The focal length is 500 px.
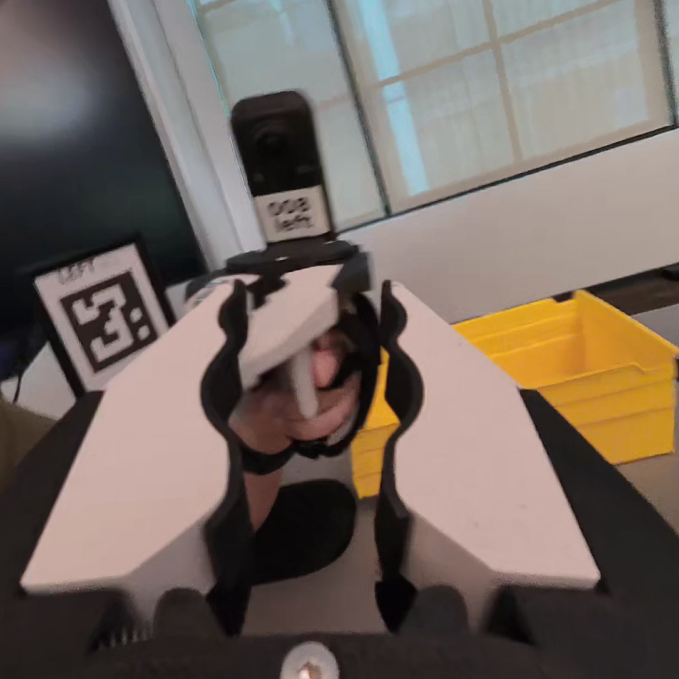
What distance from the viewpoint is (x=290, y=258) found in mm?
256

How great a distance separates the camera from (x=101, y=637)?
5.8 cm

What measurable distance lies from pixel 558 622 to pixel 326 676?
2.8 centimetres

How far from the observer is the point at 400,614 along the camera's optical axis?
38.4 cm

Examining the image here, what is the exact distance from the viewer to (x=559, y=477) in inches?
3.06

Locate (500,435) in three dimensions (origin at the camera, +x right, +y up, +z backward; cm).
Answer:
(2.6, -1.5, -8.5)

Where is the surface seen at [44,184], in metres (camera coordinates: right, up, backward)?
(-0.898, 0.472, -1.471)

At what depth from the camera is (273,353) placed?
17.0 centimetres

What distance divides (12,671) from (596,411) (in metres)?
0.469

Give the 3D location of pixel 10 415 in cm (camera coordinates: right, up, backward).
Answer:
(-28.0, -6.3, -41.7)

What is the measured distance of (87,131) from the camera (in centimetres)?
141.4

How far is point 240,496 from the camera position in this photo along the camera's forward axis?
75mm

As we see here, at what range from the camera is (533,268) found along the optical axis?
9.537ft

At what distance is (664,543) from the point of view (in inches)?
2.73
